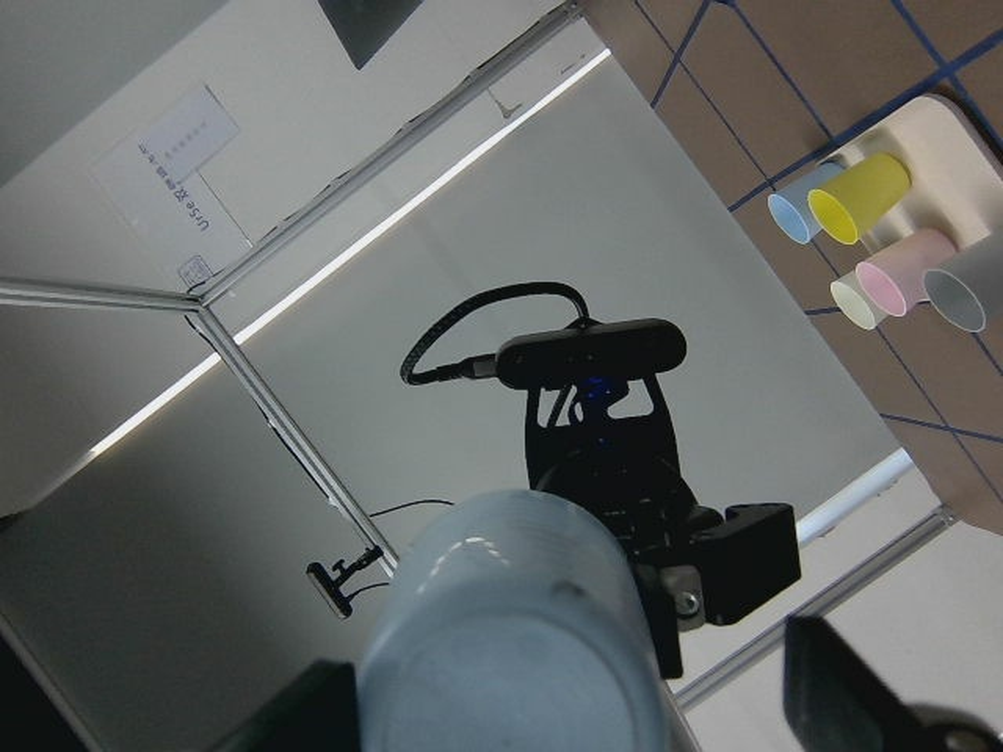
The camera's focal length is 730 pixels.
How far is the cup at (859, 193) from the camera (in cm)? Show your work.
Real size ≈ 6.7 cm
Endpoints: (845, 169), (877, 221)
Size in the image = √((877 − 845)² + (221 − 169)²) = 61 px
Depth = focal length × real size ÷ size in the image = 730 × 6.7 ÷ 61 = 80.2 cm
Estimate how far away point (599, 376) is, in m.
0.343
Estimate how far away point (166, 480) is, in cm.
252.9
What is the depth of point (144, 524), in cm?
254.3
